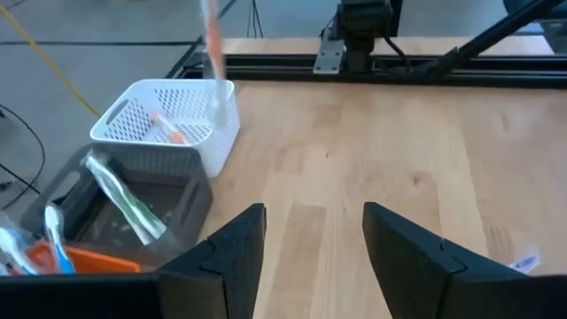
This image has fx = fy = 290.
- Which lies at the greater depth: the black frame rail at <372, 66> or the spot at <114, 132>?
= black frame rail at <372, 66>
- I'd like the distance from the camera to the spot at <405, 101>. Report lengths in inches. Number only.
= 19.8
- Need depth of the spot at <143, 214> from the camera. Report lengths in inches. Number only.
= 14.7
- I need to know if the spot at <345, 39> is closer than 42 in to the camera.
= Yep
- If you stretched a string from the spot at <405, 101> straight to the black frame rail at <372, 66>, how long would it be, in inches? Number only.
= 3.9
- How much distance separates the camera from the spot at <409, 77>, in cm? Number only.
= 52.1
